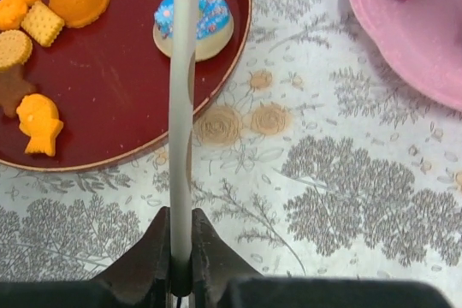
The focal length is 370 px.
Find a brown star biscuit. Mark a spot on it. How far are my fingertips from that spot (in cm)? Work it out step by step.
Where the fingertips would meet: pixel (181, 216), depth ≈ 14.9 cm
Brown star biscuit: pixel (10, 87), depth ≈ 33.0 cm
Ahead = object depth - fingertip depth = 33.0 - 14.9 = 18.1 cm
Right of the fingertips ≈ -15.5 cm
Down from the fingertips ≈ -9.3 cm
Total distance = √(ahead² + right² + down²) = √(18.1² + (-15.5)² + (-9.3)²) = 25.6 cm
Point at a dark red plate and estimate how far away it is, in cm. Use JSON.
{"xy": [101, 70], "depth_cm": 34.3}
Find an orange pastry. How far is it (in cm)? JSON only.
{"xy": [10, 8], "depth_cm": 37.0}
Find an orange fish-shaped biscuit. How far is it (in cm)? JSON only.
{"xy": [40, 124], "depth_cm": 31.3}
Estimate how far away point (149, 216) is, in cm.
28.5
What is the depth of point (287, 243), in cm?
25.9
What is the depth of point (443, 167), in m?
0.259
